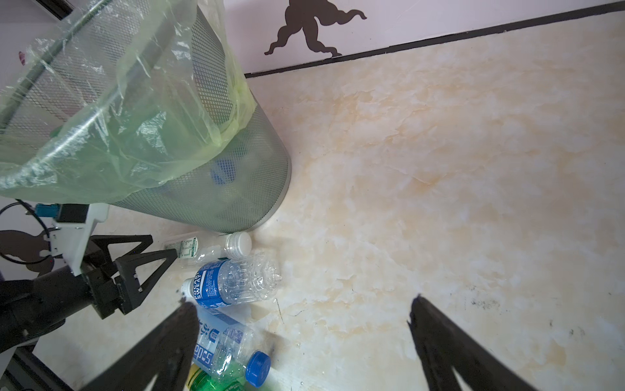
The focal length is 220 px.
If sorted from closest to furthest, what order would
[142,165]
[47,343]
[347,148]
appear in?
[142,165], [347,148], [47,343]

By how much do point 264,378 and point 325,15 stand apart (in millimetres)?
597

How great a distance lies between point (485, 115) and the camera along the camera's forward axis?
329 mm

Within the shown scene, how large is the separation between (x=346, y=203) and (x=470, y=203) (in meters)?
0.167

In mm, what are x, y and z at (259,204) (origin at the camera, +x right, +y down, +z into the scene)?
(-71, 28, 355)

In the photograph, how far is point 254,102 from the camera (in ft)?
0.933

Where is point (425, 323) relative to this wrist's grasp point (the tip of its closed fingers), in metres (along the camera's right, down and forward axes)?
(0.048, -0.001, -0.011)

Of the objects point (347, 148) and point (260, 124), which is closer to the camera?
point (260, 124)

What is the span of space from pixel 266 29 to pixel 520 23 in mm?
486

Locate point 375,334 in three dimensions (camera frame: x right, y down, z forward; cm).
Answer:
(9.2, 17.6, 27.7)

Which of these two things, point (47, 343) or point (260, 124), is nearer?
point (260, 124)

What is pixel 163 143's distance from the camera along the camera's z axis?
178 mm

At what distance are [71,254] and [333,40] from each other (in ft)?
1.864

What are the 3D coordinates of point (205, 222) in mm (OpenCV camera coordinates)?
(-144, 51, 324)

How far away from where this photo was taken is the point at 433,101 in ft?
1.210

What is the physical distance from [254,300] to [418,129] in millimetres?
356

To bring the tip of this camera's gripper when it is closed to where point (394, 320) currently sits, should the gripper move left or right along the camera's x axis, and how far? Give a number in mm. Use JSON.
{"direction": "right", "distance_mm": 115}

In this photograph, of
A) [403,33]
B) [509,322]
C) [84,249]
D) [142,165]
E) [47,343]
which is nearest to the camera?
[142,165]

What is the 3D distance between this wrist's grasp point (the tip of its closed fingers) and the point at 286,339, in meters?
0.269

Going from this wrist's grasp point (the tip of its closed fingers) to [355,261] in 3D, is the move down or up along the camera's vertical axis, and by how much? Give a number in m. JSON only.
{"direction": "down", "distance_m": 0.053}

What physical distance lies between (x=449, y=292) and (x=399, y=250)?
69 mm

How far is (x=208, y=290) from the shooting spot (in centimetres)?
31.7

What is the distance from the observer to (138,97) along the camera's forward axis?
15.6cm

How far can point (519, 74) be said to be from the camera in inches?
13.13

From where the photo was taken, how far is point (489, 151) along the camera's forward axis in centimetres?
30.8

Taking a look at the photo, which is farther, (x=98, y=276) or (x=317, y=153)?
(x=317, y=153)

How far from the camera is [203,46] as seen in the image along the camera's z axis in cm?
18.5
